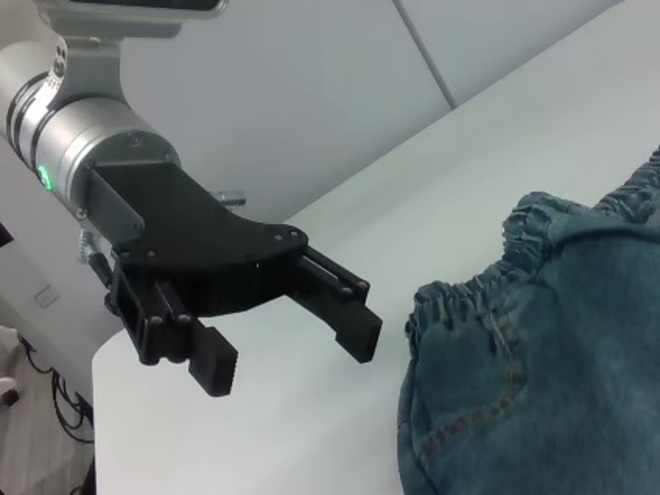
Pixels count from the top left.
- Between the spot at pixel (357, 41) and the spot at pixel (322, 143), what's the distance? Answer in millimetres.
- About 98 millimetres, straight-line.
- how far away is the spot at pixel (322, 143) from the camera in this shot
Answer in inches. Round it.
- Roughly 34 inches.
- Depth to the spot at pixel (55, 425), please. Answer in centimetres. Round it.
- The spot at pixel (55, 425) sits about 274 centimetres away.
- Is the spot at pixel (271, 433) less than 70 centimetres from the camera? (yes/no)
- yes
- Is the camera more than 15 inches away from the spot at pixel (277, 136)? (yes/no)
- yes
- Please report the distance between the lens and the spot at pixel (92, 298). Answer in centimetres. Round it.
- It's roughly 86 centimetres from the lens.
